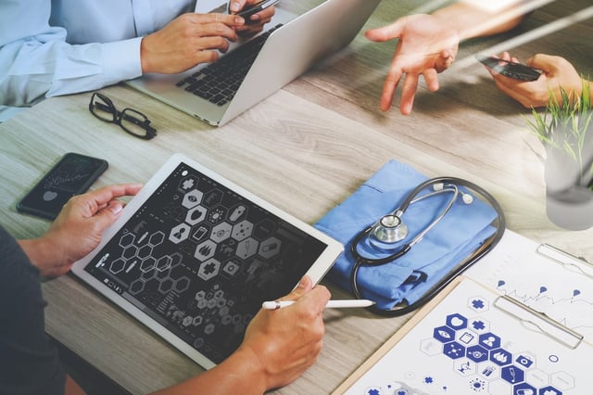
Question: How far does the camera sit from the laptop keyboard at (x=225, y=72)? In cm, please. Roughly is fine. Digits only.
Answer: 139

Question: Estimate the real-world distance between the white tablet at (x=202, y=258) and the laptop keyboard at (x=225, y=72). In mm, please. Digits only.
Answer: 395

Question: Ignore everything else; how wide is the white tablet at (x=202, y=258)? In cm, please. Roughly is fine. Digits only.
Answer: 25

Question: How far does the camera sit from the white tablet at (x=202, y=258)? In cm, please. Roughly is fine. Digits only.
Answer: 110

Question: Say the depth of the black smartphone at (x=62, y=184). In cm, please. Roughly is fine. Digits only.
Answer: 122

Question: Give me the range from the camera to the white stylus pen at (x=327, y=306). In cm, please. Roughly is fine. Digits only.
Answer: 103

